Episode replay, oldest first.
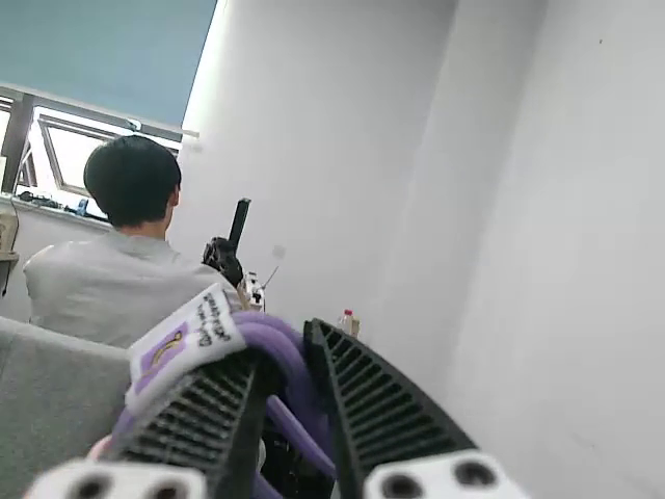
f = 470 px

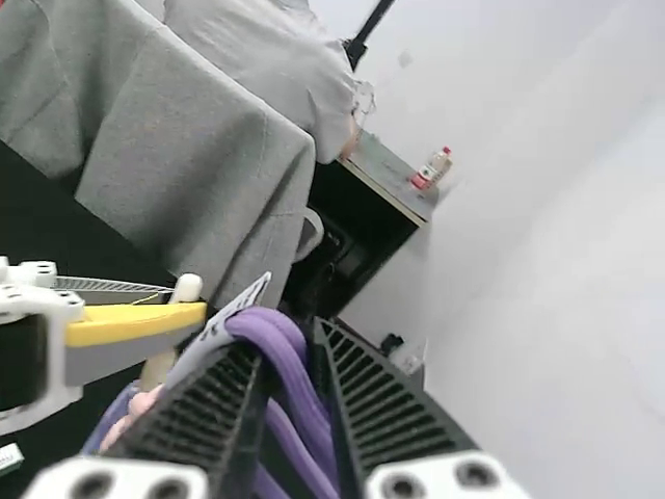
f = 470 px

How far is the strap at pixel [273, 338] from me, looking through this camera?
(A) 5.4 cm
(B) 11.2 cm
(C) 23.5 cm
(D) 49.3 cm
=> (B) 11.2 cm
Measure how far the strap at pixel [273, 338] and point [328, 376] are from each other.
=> 1.7 cm
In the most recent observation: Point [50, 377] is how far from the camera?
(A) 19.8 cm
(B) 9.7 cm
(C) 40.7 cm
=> (A) 19.8 cm
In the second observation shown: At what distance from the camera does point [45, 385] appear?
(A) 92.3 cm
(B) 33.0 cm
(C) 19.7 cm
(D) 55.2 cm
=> (C) 19.7 cm
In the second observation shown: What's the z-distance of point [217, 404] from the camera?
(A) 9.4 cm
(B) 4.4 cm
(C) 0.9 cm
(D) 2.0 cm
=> (A) 9.4 cm
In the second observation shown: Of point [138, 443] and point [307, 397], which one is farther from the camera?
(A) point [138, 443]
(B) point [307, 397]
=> (B) point [307, 397]
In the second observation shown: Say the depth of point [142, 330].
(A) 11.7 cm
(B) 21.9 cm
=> (B) 21.9 cm
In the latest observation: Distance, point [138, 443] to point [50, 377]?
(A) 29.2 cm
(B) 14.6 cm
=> (B) 14.6 cm
